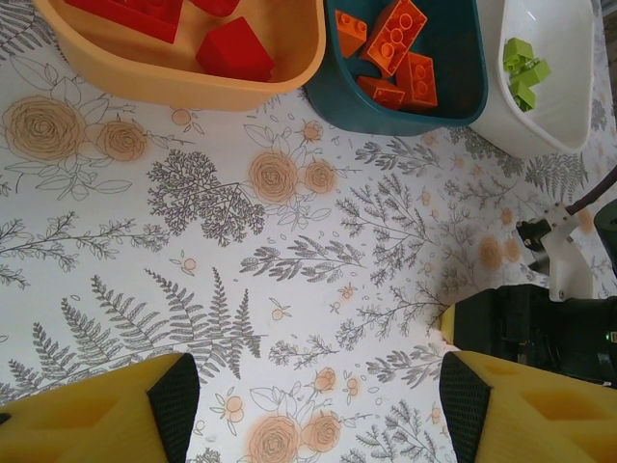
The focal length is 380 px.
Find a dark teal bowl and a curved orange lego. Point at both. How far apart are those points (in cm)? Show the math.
Dark teal bowl: at (450, 39), depth ≈ 35.9 cm
Curved orange lego: at (401, 21), depth ≈ 34.4 cm
Gap across the image ≈ 5.2 cm
Depth gap = 35.9 − 34.4 = 1.5 cm
Distance = √(gap across the image² + depth gap²) = √(5.2² + 1.5²) = 5.4 cm
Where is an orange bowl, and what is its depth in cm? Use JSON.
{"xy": [127, 63], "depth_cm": 18.3}
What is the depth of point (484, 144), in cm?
42.5
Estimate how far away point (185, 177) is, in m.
0.257
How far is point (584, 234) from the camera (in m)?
0.512
